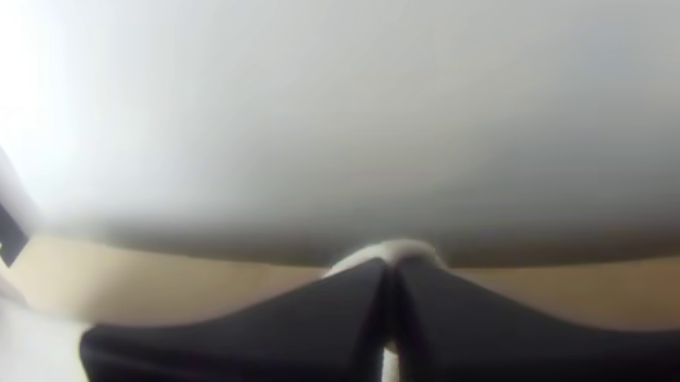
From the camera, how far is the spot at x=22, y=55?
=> Close to 53.8 cm.
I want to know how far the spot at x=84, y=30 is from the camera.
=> It's 43.4 cm away.
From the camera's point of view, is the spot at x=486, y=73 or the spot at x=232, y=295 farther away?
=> That would be the spot at x=232, y=295.
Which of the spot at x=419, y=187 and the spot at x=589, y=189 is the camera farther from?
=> The spot at x=419, y=187 sits farther back.
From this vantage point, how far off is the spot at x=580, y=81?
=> The camera is 26.9 cm from the spot at x=580, y=81.
